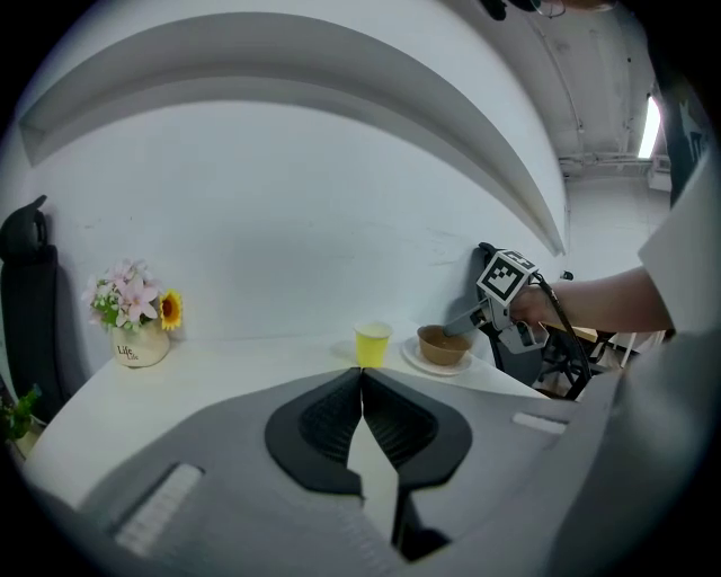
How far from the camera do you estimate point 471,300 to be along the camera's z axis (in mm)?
695

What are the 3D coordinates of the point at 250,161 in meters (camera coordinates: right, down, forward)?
(-0.233, -0.266, 0.276)

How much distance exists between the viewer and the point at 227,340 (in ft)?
1.066

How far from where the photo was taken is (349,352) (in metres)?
0.353

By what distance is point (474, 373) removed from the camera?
283 mm

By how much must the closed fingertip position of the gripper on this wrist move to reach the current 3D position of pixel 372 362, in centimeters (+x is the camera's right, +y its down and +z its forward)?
(1.4, 8.9, 19.2)

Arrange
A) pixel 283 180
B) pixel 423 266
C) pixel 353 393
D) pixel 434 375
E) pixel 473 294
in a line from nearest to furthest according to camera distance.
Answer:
pixel 353 393, pixel 434 375, pixel 283 180, pixel 423 266, pixel 473 294

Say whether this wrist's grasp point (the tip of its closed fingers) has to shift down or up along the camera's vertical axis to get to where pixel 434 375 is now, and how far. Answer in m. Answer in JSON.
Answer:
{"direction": "down", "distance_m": 0.114}

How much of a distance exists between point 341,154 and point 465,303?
0.722 m

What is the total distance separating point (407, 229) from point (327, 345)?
0.380 m

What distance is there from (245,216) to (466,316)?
478 mm

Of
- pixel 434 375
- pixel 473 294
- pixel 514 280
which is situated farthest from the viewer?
pixel 473 294

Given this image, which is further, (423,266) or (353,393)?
(423,266)

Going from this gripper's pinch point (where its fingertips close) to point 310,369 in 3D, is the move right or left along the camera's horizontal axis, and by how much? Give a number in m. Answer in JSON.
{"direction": "left", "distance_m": 0.100}

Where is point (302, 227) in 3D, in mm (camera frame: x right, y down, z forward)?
(-128, -132, 355)

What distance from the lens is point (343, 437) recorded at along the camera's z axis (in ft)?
0.265

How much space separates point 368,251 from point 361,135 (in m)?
0.314

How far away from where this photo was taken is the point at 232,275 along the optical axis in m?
0.314

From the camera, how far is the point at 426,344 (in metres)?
0.310

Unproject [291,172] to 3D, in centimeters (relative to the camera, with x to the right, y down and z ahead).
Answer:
(-15.2, -25.0, 31.7)

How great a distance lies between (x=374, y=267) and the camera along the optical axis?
45.1 cm

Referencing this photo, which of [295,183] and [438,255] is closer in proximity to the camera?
[295,183]

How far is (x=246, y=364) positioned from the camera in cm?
27.0

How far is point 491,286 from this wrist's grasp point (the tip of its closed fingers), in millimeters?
243

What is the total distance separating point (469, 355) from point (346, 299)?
12.84 inches

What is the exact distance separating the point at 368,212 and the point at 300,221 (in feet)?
0.565

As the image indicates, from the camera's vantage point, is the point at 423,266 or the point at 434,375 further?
the point at 423,266
